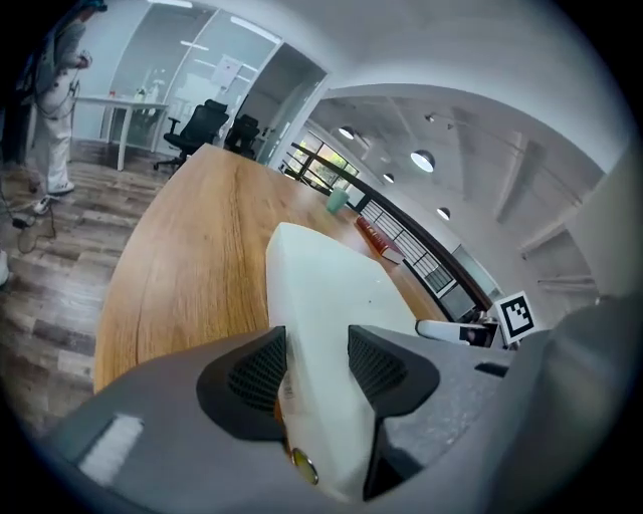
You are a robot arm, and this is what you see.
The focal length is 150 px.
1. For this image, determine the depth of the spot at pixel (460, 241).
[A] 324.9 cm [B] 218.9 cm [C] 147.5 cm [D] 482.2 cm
D
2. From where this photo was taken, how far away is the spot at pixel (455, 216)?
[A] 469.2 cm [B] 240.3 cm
A
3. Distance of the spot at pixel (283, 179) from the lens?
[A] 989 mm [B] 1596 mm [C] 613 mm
C
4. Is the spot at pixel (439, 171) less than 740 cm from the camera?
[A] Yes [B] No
A
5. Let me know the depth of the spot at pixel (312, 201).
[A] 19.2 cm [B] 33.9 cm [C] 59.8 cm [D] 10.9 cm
C
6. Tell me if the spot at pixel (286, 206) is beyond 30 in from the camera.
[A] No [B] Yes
A
